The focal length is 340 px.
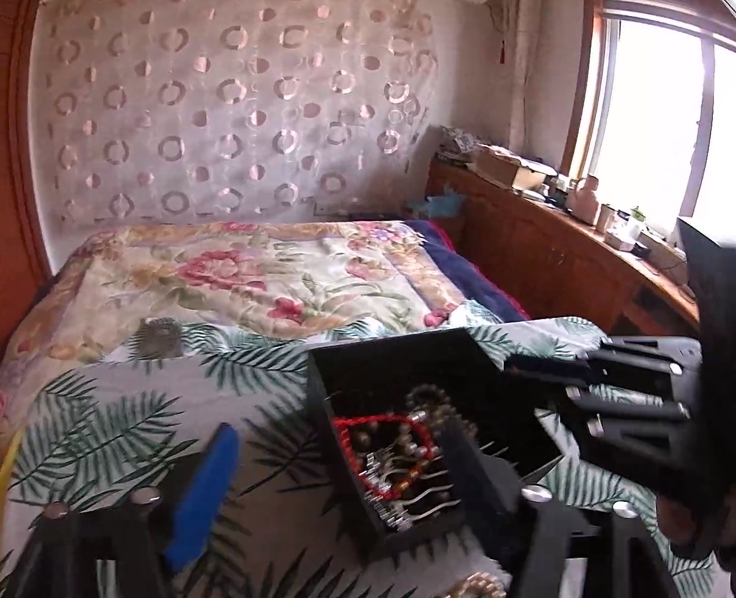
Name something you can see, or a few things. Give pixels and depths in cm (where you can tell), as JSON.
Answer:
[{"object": "floral quilt", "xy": [242, 278], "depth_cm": 93.8}, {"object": "red cord bracelet", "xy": [385, 438]}, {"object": "wooden counter", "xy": [562, 250], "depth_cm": 134.4}, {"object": "black jewelry box", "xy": [369, 383], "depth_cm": 24.5}]

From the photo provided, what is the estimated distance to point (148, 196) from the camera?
5.201 feet

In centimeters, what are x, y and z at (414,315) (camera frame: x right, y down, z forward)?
(12.4, 4.3, 90.1)

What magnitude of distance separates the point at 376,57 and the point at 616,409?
2.127 metres

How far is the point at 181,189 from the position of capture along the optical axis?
1655mm

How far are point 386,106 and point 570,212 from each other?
120.0cm

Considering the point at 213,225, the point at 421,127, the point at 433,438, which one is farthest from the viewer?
the point at 421,127

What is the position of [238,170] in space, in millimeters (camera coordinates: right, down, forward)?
(-720, -755, 1745)

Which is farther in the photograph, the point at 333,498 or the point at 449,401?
the point at 449,401

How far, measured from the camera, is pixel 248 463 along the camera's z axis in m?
0.193

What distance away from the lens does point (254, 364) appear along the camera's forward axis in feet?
0.890

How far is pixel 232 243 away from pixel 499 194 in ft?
4.417

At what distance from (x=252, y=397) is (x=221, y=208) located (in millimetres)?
1862

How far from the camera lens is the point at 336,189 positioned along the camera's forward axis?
203.4cm

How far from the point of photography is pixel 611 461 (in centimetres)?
8.6

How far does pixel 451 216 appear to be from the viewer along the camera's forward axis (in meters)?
1.879

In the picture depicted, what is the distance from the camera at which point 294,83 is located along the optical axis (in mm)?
1585

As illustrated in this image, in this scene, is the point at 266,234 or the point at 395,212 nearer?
the point at 266,234
